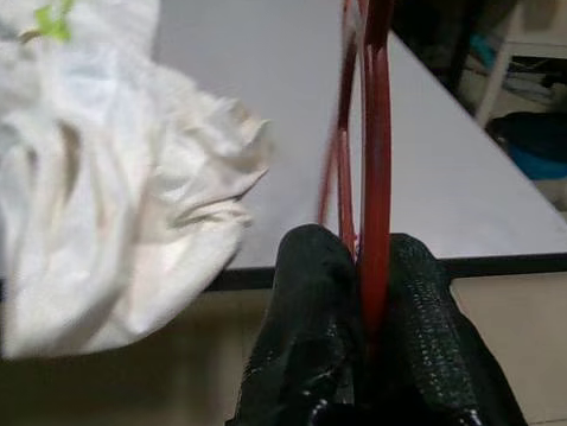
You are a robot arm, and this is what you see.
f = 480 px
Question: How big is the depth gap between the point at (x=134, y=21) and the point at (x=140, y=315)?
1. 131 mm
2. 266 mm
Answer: 2. 266 mm

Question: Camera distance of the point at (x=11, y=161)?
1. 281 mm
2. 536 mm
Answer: 1. 281 mm

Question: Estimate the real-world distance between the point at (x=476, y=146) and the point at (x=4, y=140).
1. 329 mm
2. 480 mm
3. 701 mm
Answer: 1. 329 mm

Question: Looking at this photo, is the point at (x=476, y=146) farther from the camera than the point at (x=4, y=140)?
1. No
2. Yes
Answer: 2. Yes

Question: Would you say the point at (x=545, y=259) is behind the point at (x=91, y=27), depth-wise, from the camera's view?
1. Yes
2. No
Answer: 2. No

